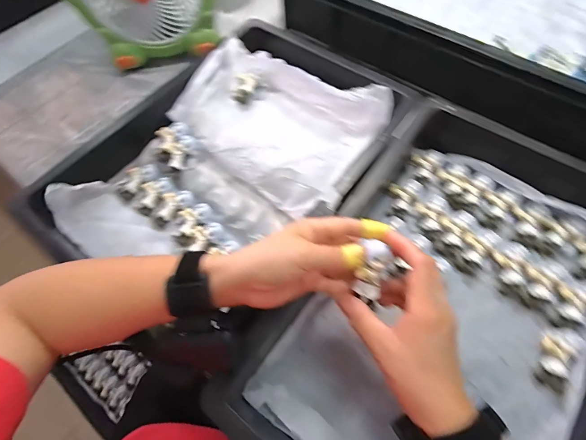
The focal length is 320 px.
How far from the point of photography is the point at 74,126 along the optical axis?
0.644 m

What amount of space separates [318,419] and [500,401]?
19.5 cm

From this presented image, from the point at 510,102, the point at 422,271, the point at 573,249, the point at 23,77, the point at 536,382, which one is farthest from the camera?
the point at 23,77

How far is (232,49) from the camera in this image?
1.597ft

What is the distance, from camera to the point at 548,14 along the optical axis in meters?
0.543

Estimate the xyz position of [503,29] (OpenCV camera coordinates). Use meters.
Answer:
(0.345, -0.314, 0.525)

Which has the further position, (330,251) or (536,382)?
(536,382)

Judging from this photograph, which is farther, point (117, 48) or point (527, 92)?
point (117, 48)

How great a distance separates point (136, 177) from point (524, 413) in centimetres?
56.7

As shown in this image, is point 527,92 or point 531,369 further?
point 527,92

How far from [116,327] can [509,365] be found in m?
0.413

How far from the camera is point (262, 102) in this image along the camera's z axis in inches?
19.08

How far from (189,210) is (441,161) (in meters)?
0.366

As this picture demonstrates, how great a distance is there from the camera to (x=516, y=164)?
17.67 inches

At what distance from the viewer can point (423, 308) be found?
252mm

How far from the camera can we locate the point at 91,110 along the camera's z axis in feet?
2.174

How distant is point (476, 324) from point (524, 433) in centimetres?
10.6

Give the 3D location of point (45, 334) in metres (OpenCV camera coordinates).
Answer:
(-0.204, 0.094, 0.268)

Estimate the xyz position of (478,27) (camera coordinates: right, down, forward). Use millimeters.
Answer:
(305, -318, 527)

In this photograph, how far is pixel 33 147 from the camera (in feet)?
2.029

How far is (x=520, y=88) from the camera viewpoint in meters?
0.448

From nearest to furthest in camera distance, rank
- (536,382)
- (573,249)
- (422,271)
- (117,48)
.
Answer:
1. (422,271)
2. (536,382)
3. (573,249)
4. (117,48)

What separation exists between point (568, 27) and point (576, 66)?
0.112m
